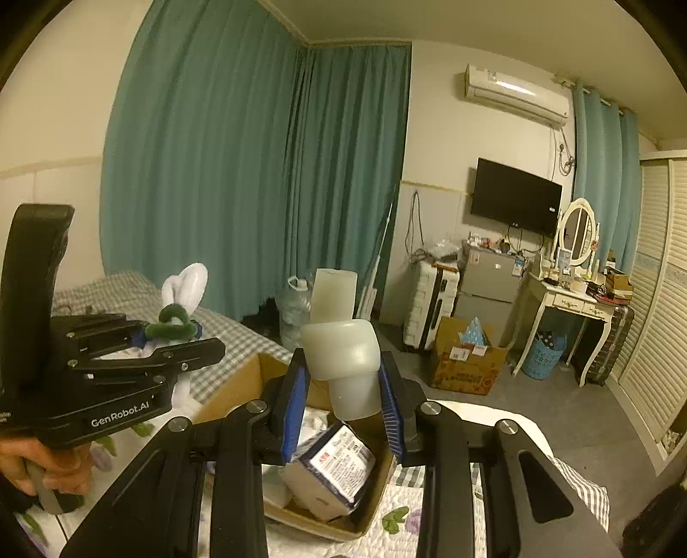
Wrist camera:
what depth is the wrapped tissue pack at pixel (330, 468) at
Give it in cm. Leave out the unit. 22.2
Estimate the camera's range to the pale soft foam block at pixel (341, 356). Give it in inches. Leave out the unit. 3.8
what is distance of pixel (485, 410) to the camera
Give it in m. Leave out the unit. 0.482
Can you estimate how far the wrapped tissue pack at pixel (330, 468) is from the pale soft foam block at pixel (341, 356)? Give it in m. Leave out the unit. 0.200
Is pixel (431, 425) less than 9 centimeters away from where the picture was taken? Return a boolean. True
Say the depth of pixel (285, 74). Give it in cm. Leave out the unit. 153.5
